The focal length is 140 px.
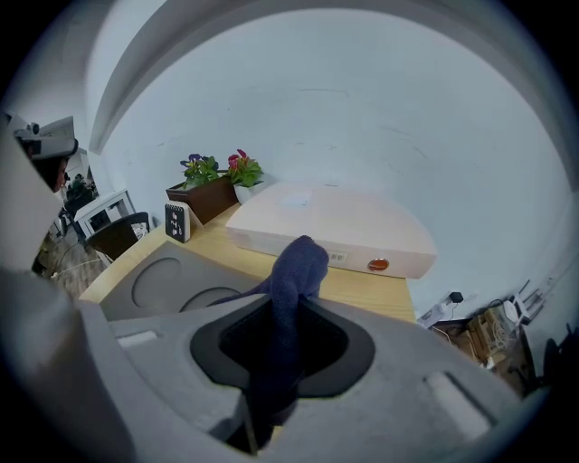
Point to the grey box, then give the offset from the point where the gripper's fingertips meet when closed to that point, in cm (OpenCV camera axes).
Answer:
(167, 279), offset (-14.1, 1.0, 2.4)

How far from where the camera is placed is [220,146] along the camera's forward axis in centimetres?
38.8

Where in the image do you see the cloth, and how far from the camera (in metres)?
[295,270], 0.099 metres

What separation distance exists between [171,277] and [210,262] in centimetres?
5.6

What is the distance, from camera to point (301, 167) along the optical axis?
35.8 centimetres

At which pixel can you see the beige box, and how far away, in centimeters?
(331, 231), 18.0 centimeters

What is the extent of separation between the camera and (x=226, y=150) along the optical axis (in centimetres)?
39.1

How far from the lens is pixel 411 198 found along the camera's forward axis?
0.297 m

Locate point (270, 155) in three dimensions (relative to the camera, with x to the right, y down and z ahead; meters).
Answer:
(-0.050, -0.215, 0.363)

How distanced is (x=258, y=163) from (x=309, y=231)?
31.1 cm

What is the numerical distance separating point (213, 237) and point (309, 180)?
29.0 centimetres

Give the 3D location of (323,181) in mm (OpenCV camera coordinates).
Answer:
(100, -133, 359)

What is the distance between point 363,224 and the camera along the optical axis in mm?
189

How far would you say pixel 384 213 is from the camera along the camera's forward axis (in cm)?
21.5

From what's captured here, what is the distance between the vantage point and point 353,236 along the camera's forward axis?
169mm

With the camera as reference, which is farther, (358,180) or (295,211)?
(358,180)

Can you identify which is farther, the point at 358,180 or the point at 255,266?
the point at 358,180

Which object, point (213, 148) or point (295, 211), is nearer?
point (295, 211)

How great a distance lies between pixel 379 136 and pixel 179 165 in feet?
2.421

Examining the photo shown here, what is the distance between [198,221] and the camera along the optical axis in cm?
28.3
